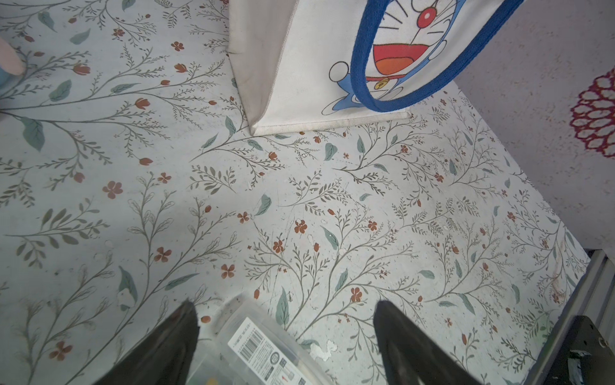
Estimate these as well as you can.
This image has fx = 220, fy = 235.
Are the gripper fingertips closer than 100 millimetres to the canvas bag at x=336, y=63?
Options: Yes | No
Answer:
No
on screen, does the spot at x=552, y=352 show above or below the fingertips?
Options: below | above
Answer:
below
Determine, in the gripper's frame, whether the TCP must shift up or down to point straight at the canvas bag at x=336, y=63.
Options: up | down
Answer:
up
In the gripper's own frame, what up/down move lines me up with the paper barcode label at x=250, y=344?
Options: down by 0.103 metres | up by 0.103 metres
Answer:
down by 0.103 metres
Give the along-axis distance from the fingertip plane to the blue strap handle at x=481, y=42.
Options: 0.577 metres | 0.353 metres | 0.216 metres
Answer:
0.216 metres
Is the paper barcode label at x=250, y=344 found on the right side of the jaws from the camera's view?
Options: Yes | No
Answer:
No
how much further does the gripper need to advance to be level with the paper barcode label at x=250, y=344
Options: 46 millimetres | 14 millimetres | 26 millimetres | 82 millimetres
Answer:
46 millimetres
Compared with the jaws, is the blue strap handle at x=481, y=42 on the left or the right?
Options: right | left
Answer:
right
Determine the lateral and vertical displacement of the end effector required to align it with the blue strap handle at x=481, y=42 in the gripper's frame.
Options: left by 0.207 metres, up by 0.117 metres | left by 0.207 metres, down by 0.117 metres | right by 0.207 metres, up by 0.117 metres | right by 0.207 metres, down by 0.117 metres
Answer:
right by 0.207 metres, up by 0.117 metres
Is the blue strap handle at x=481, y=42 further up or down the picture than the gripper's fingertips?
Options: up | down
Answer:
up
